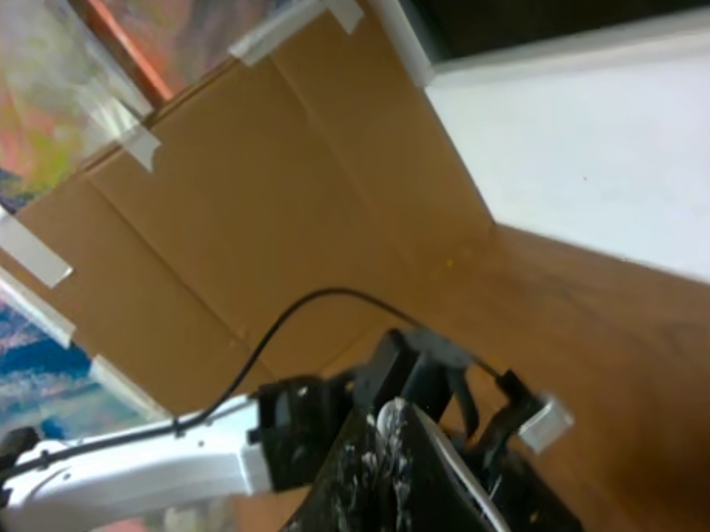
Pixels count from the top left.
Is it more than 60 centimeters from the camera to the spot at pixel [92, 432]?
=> Yes
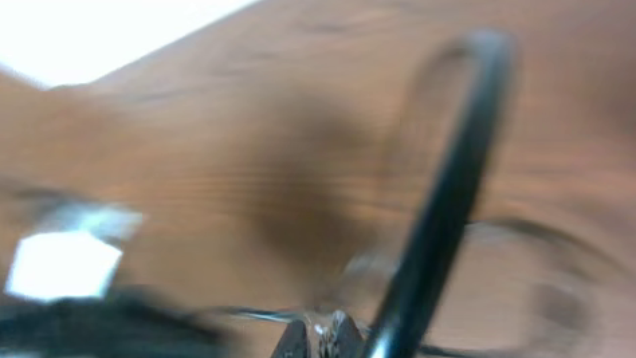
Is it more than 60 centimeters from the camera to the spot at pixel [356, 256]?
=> No
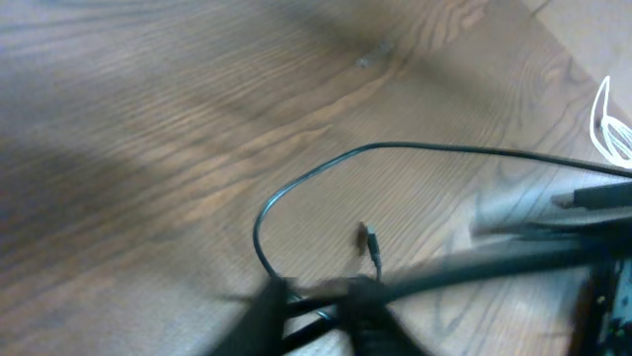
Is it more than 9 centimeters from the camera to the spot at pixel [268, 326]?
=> No
